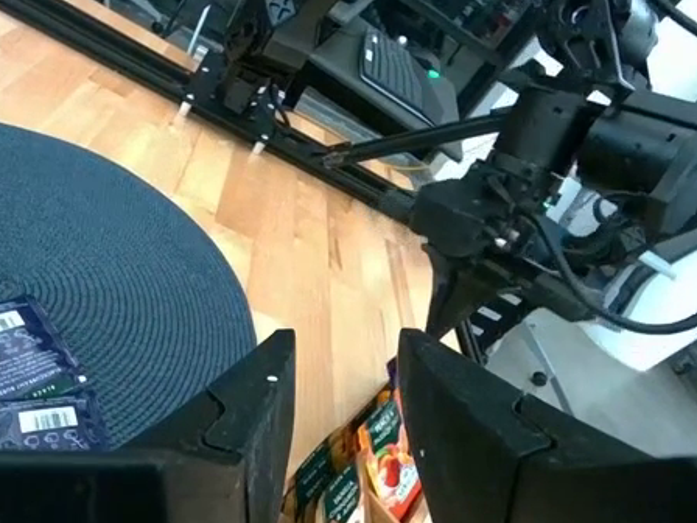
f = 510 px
[request] Can you tell me which is farther away, the spot at pixel (588, 19) or the spot at pixel (357, 270)?
[reply] the spot at pixel (357, 270)
[request] is the spot at pixel (304, 35) further away than 110 centimetres from cam
Answer yes or no.
[reply] no
[request] please estimate depth for the spot at pixel (444, 402)
No need to be exact. Say it as you would aloud.
[reply] nine centimetres
[request] How far is the spot at pixel (386, 142) from where the picture was taken? No need to be exact. Say it as you would aloud.
[reply] seventy-one centimetres
